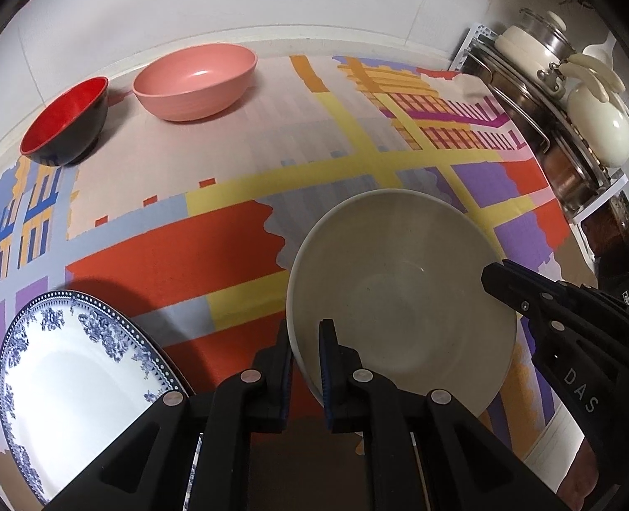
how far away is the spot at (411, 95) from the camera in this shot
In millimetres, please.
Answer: Its depth is about 305 millimetres.
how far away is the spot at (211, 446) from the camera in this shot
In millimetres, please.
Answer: Its depth is about 44 millimetres.
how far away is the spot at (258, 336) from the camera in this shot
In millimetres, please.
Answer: Its depth is about 144 millimetres.
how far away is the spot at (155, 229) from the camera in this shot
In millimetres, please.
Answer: Its depth is about 160 millimetres.
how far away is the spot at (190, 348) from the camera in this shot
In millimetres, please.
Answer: Its depth is about 133 millimetres.
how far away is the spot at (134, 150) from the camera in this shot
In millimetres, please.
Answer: Its depth is about 187 millimetres.
